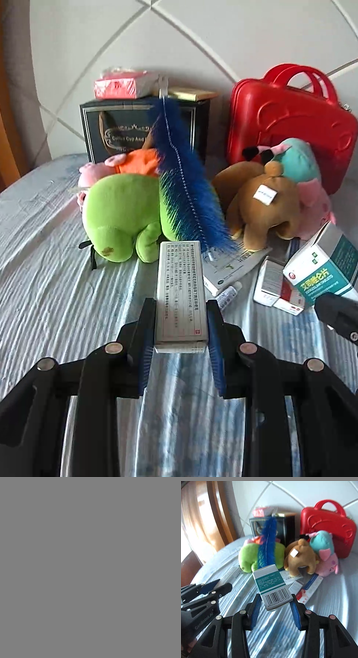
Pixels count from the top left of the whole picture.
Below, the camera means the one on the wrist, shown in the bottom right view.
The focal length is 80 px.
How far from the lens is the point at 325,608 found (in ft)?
0.66

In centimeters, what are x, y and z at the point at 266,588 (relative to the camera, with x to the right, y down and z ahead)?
(-0.3, 2.4, 10.1)

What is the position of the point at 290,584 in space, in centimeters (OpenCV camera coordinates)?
(7.0, 4.9, 27.1)

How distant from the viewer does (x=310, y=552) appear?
23.0cm

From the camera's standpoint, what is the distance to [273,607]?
0.295 ft

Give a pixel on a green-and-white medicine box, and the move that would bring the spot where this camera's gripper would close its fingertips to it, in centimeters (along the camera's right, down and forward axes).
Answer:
[273, 588], offset (-0.6, -2.0, -2.6)

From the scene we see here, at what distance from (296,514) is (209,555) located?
135.4 centimetres

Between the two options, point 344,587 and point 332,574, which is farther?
point 332,574

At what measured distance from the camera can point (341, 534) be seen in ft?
0.81

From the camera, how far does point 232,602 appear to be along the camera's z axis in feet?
0.90

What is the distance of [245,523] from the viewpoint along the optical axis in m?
0.66

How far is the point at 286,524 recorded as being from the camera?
1.215 ft

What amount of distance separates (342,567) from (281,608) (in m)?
0.35

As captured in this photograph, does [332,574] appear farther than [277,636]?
Yes

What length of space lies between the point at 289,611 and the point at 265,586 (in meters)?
0.17

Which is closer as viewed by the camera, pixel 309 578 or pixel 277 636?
pixel 277 636

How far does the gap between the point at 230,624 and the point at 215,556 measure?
0.66 m

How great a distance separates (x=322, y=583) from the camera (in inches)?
10.45
